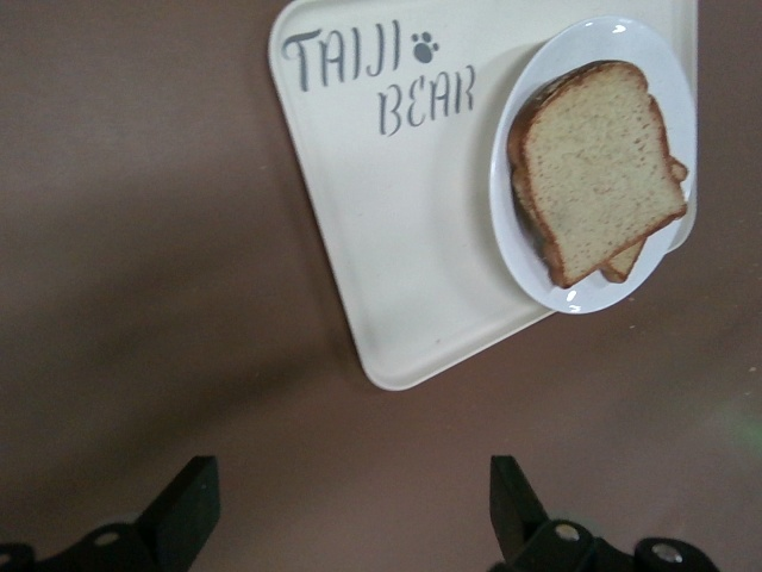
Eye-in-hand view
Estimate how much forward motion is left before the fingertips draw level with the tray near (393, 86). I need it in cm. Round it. 15 centimetres
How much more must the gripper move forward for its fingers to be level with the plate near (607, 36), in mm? 200 millimetres
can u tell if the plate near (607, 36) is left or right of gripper right
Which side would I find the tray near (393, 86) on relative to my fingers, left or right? right
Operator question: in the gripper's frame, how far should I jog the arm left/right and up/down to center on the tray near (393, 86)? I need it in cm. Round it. right: 2 centimetres, up: 18 centimetres
